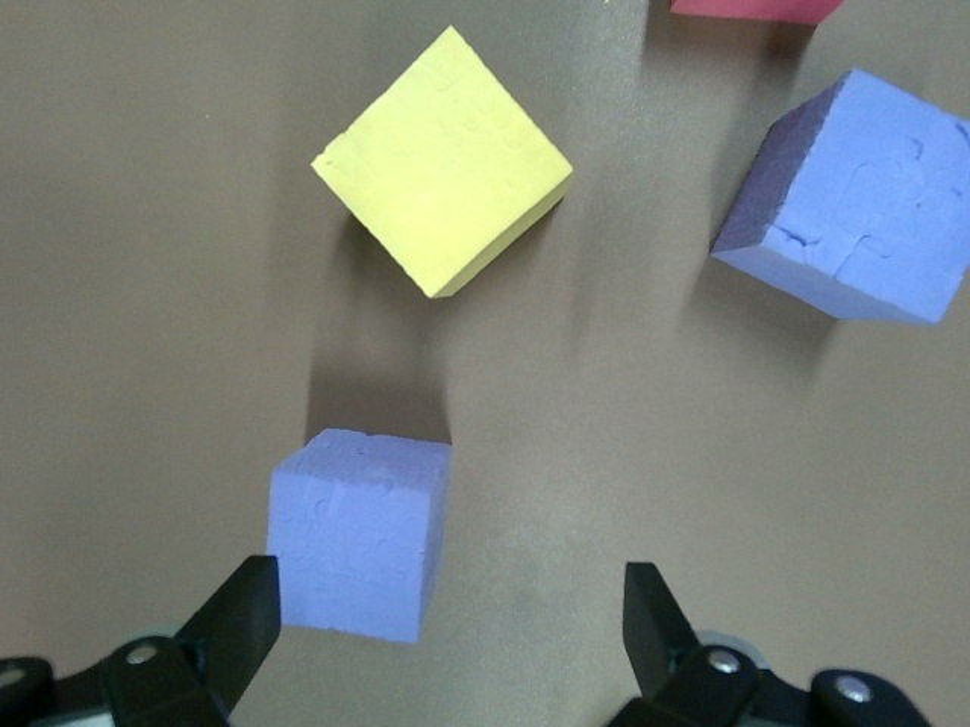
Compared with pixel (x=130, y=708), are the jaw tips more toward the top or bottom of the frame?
top
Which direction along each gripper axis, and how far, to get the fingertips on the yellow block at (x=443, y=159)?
0.2 inches left; 5.0 inches up; 1.4 inches forward
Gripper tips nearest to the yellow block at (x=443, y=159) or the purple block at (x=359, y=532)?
the purple block
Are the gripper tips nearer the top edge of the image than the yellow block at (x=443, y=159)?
no
